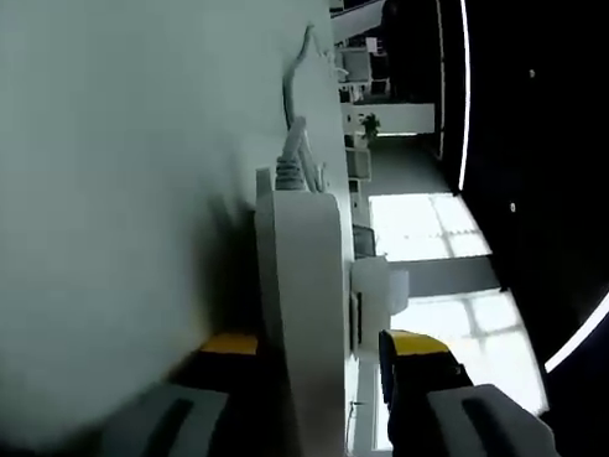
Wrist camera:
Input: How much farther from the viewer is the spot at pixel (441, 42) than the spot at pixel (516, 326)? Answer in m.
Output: I'd say 1.33 m.
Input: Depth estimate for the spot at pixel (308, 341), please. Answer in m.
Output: The camera is 0.09 m from the spot at pixel (308, 341).
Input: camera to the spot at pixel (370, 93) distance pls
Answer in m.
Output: Around 5.27 m.
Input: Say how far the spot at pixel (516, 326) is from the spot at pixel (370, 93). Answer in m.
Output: They're about 5.40 m apart.
